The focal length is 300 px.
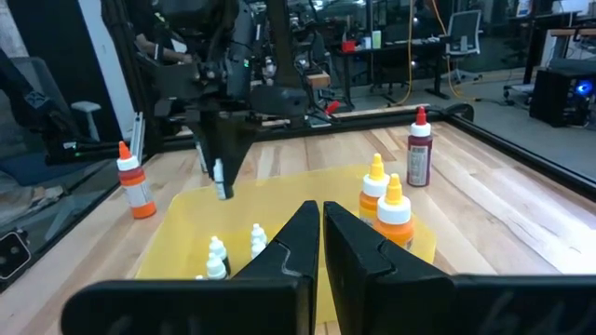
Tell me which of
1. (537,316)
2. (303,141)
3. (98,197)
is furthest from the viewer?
(303,141)

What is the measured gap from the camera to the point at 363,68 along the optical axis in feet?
13.530

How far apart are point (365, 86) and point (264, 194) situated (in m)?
4.117

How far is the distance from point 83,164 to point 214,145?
25.17 inches

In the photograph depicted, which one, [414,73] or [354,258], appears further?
[414,73]

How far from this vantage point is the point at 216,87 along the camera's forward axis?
30.2 cm

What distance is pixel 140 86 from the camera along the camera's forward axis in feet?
2.275

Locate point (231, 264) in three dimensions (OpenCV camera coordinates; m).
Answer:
(-0.075, 0.113, 0.349)

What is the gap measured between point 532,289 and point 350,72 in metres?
4.349

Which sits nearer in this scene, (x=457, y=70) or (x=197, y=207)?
(x=197, y=207)

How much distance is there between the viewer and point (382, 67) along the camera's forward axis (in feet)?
13.668

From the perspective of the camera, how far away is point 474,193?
0.434 m

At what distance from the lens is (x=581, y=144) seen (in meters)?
2.538

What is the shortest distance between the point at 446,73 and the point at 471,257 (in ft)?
16.114

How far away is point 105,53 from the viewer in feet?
10.057

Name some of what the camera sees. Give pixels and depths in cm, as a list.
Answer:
- bottle (221, 175): 34.0 cm

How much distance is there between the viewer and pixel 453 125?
716 mm

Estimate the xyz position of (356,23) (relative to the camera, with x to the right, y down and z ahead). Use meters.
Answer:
(0.726, -1.753, 3.695)
